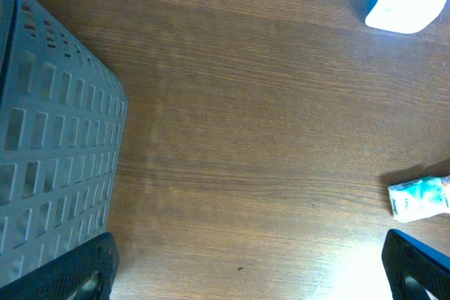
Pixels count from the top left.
Shift needed to aim at the grey perforated basket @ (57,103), excluding any forward motion? Answer in a sentence.
To center the grey perforated basket on the tool axis, the gripper moves 15.7 cm to the left and 1.1 cm up.
Depth reading at the grey perforated basket? Answer in a sentence.
Seen from the camera, the grey perforated basket lies at a depth of 21.6 cm.
